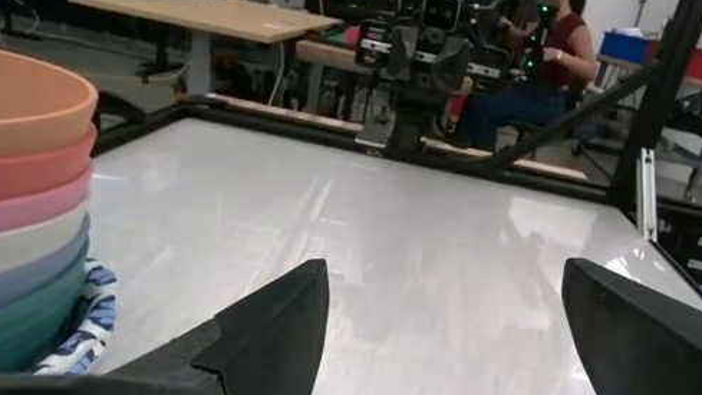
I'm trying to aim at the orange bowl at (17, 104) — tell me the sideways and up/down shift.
Left: 23.0 cm; up: 1.9 cm
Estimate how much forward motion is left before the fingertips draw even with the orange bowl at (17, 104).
Approximately 16.8 cm
